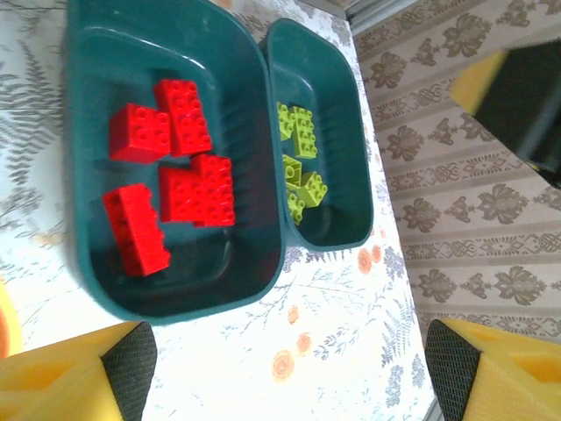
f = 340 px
Right or left: which way to slide the gripper toward the light green brick at (x=296, y=205)? Right.
How far forward is the light green brick at (x=296, y=205), measured from the fingertips along where the gripper points? 27.9 centimeters.
Tool tip moves 46 centimeters along its heading. Still short of the green lego at (x=293, y=167) afterwards? Reply YES or NO. NO.
Compute the lateral displacement of the green lego at (x=293, y=167) from the center of the fingertips. Right 0.8 centimeters.
